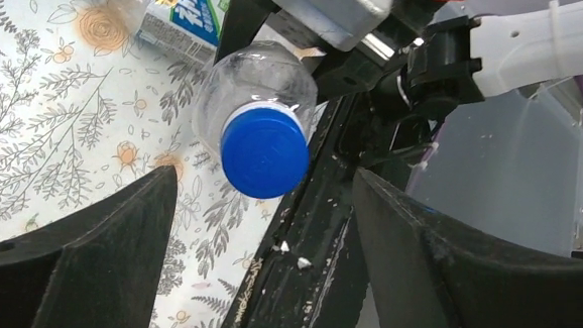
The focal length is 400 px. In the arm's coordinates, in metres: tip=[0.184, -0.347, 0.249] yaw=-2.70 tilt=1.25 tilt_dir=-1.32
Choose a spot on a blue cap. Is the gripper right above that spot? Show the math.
Blue cap: at (263, 147)
Where the gripper would land: (264, 176)
Error right in the picture ~ -0.012 m
Error up in the picture ~ 0.005 m
Picture right, in the arm's axes = (cos(yaw), sin(yaw)) = (cos(-2.70), sin(-2.70)) = (-0.904, -0.427)
Picture up, in the arm's axes = (-sin(yaw), cos(yaw)) = (0.427, -0.904)
Move = error right * picture right + error up * picture up = -0.012 * (-0.904, -0.427) + 0.005 * (0.427, -0.904) = (0.013, 0.001) m
Target = tip + move = (0.184, -0.347) + (0.013, 0.001) = (0.197, -0.346) m
Length of the move = sqrt(0.013**2 + 0.001**2) = 0.013 m
Lined up (within 0.02 m)? 0.013 < 0.02, so yes
